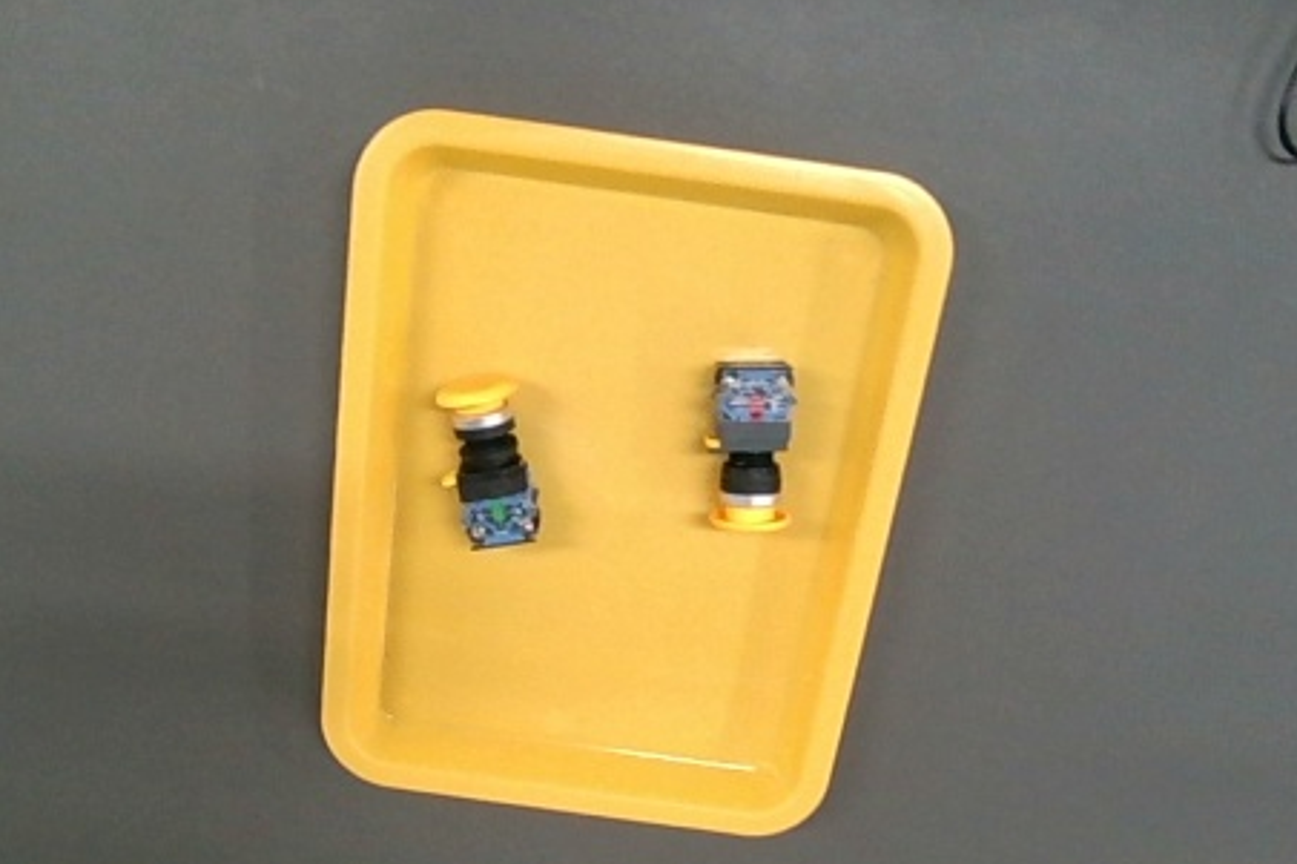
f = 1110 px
i wonder if the yellow tray is wider than 20 in
A) No
B) Yes
Answer: A
How far is the yellow tray from where the picture was taken?
A) 34.8 in
B) 23.1 in
Answer: B
